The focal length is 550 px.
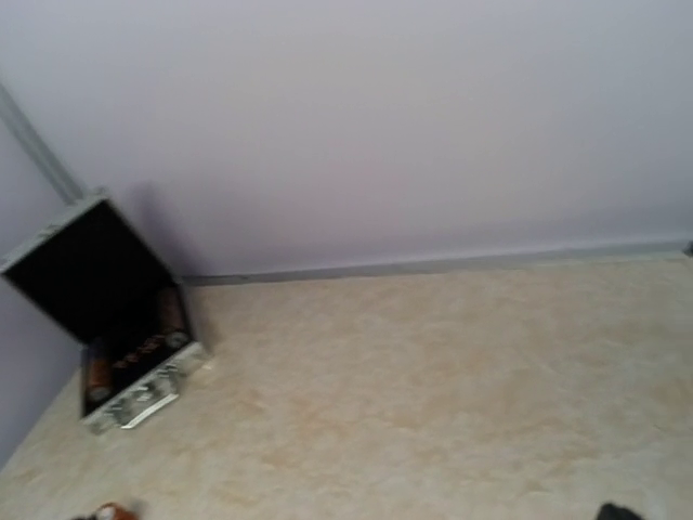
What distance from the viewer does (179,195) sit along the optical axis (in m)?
0.843

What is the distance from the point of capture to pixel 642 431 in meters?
0.391

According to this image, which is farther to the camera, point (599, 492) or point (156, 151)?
point (156, 151)

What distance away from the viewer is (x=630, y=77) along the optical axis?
0.447 m

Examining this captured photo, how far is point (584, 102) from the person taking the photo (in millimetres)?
483

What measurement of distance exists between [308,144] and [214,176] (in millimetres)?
180

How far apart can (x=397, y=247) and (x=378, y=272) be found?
0.045m

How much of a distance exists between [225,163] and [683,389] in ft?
1.990

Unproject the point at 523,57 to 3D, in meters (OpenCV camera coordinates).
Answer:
(0.168, -0.187, 0.479)

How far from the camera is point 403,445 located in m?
0.492

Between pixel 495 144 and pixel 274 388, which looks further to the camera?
pixel 274 388

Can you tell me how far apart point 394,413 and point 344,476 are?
0.256 ft

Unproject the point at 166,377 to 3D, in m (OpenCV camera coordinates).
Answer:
(-0.236, 0.158, 0.718)

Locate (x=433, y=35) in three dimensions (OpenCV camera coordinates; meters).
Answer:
(0.088, -0.215, 0.501)

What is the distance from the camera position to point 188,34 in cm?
61.6

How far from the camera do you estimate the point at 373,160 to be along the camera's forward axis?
2.101 feet

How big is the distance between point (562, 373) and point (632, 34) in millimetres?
303

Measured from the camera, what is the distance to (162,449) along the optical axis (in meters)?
0.641

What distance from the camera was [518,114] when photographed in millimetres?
522

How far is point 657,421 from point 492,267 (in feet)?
0.940

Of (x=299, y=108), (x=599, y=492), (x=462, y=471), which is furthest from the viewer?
(x=299, y=108)

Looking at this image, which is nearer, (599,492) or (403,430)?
(599,492)

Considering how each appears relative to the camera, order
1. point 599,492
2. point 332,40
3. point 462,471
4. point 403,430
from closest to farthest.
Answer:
point 599,492 → point 462,471 → point 403,430 → point 332,40
